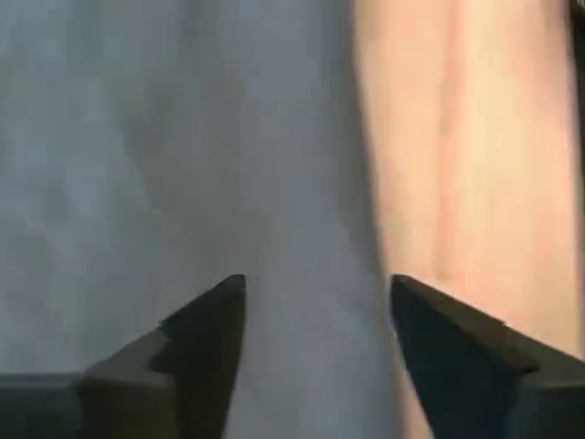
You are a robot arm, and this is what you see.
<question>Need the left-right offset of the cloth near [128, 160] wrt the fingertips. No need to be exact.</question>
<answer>left: 9 centimetres</answer>
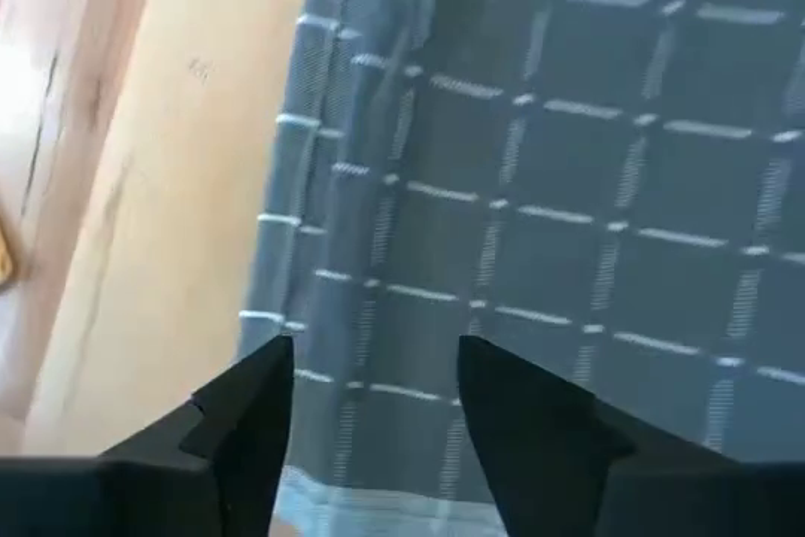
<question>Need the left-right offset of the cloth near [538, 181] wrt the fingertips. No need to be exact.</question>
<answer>right: 5 centimetres</answer>
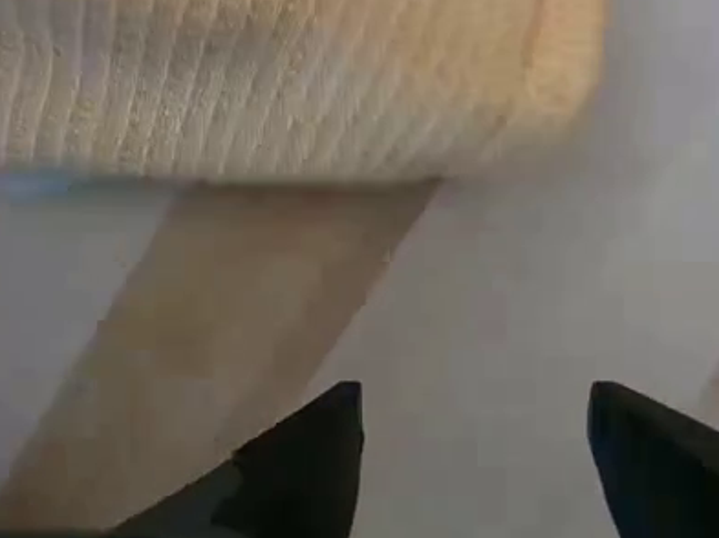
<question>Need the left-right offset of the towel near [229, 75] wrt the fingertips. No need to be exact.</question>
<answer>left: 5 centimetres</answer>
